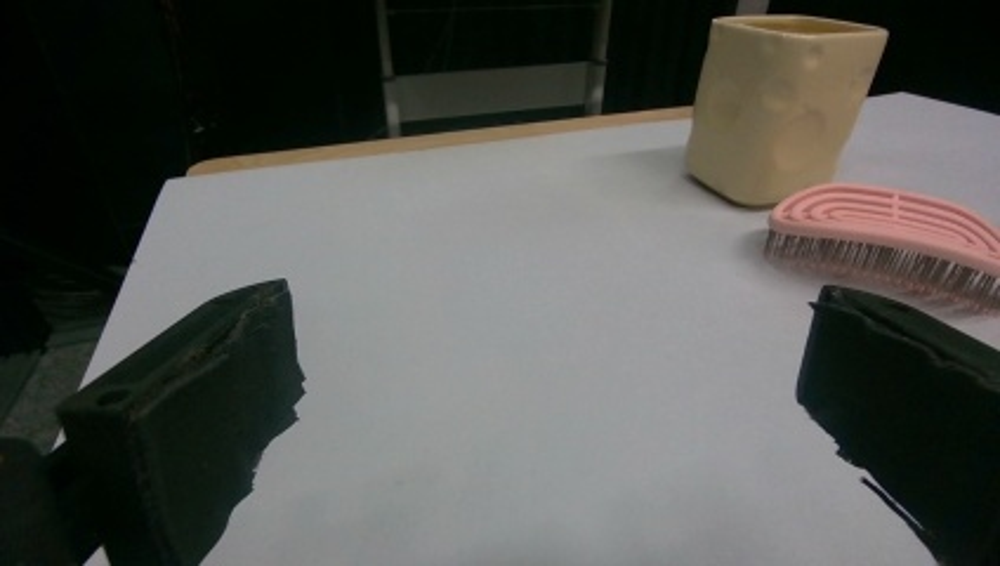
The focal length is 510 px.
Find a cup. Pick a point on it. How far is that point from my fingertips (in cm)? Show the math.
Where the fingertips would meet: pixel (545, 293), depth ≈ 11.2 cm
Cup: pixel (788, 64), depth ≈ 29.6 cm
Ahead = object depth - fingertip depth = 29.6 - 11.2 = 18.4 cm
Right of the fingertips ≈ 15.8 cm
Down from the fingertips ≈ -13.0 cm
Distance = √(ahead² + right² + down²) = √(18.4² + 15.8² + (-13.0)²) = 27.5 cm
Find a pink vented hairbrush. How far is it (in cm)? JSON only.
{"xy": [895, 237], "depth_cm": 25.9}
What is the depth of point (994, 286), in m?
0.252
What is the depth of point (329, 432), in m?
0.194
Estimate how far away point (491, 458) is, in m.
0.185
